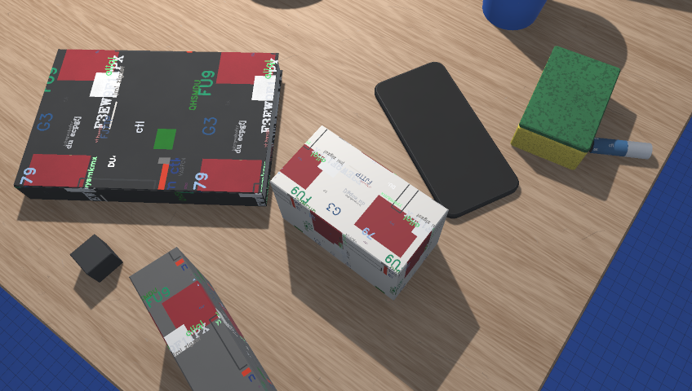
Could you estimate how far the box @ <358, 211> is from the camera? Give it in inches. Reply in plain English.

The box @ <358, 211> lies at roughly 16.1 inches from the camera.

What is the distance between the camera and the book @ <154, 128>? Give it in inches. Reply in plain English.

The distance between the lens and the book @ <154, 128> is 19.6 inches.

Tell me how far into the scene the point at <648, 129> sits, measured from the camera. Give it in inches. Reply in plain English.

From the lens, the point at <648, 129> is about 20.2 inches away.

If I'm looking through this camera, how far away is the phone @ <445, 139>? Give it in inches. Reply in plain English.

The phone @ <445, 139> lies at roughly 19.9 inches from the camera.

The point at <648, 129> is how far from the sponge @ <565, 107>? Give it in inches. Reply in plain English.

The direct distance between the sponge @ <565, 107> and the point at <648, 129> works out to 3.7 inches.

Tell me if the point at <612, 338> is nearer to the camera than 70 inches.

yes

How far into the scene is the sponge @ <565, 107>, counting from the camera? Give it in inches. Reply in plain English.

The sponge @ <565, 107> sits 18.9 inches from the camera.

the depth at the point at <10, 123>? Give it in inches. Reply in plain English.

The depth of the point at <10, 123> is 21.2 inches.

